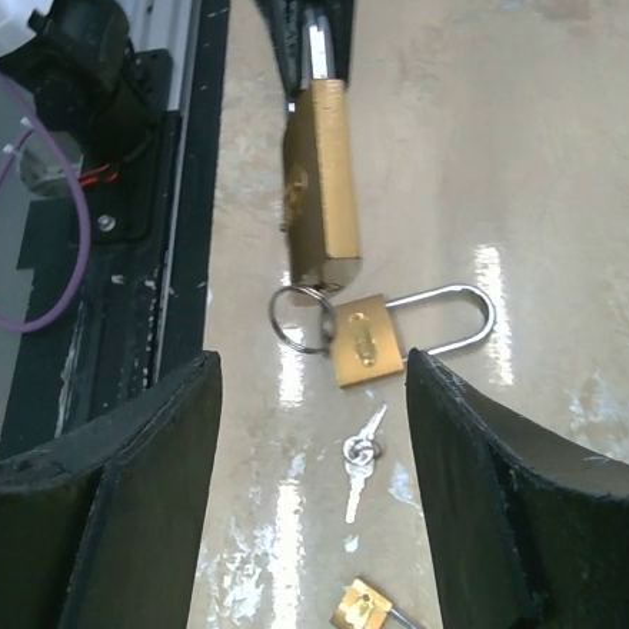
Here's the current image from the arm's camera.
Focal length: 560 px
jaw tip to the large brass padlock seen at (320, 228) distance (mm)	35
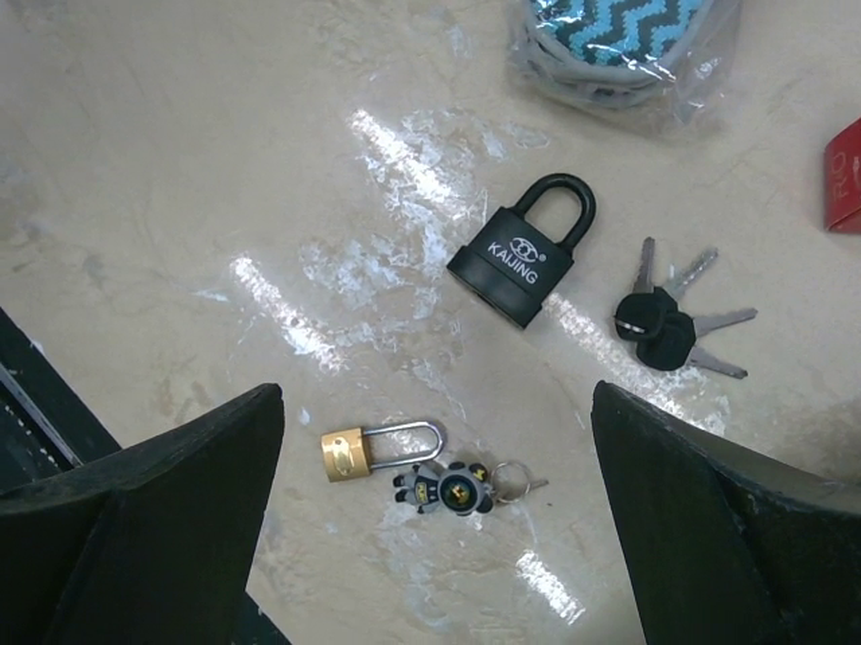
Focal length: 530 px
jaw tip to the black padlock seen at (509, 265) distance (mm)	155
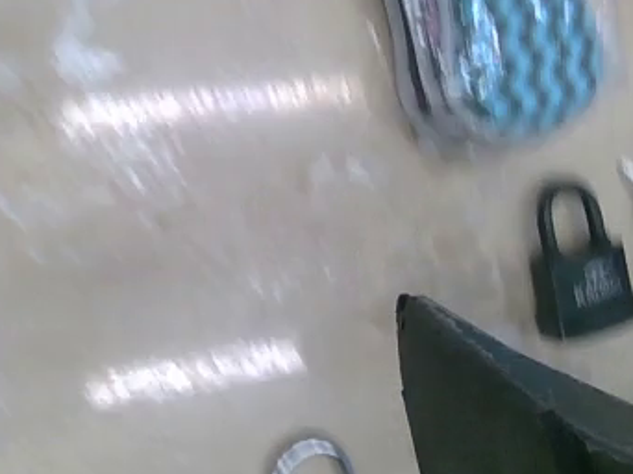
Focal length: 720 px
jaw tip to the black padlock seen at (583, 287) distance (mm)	329
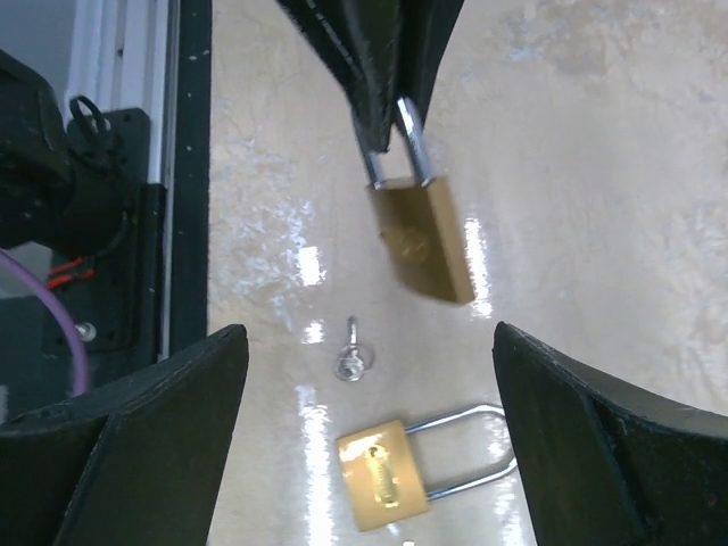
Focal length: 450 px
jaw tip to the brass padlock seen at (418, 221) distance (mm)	48
